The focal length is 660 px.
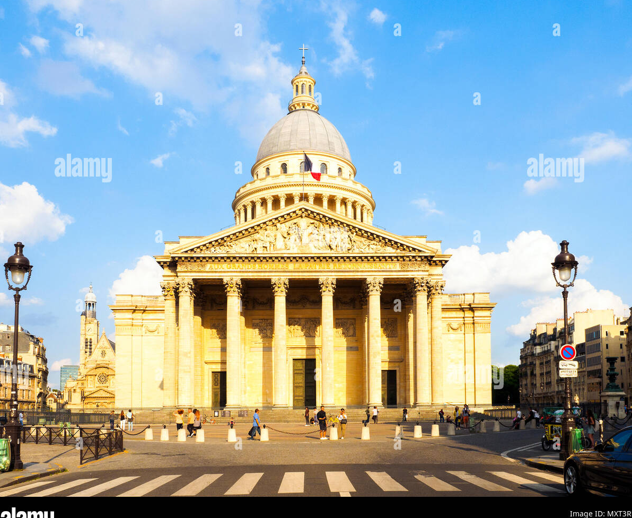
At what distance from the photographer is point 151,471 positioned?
20.2 meters

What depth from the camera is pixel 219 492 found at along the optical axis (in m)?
14.9

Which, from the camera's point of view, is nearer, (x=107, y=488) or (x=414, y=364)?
(x=107, y=488)

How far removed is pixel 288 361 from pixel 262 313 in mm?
5246

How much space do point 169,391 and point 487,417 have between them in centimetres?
2686

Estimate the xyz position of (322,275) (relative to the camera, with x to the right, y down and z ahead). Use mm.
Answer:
(528, 1426, 56961)

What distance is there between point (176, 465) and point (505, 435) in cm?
2345

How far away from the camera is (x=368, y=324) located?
2262 inches

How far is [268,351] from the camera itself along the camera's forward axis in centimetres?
6279

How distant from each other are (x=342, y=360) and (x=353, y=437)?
26566 mm

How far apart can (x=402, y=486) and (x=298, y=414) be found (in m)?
38.0

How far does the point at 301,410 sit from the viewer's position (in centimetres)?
5345

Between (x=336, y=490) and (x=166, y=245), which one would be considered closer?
(x=336, y=490)

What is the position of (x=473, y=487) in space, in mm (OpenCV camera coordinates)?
(3700, 5379, 15482)

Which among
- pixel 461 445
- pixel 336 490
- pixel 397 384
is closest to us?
pixel 336 490

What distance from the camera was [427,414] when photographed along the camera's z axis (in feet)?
178

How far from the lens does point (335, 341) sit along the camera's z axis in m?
63.5

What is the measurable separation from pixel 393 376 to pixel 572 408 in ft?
124

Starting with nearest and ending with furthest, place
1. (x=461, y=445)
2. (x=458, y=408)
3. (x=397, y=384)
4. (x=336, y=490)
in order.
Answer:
1. (x=336, y=490)
2. (x=461, y=445)
3. (x=458, y=408)
4. (x=397, y=384)

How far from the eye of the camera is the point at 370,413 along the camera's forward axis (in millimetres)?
52173

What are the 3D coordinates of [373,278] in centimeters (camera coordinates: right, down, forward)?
(495, 165, 5675)

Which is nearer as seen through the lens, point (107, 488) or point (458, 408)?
point (107, 488)
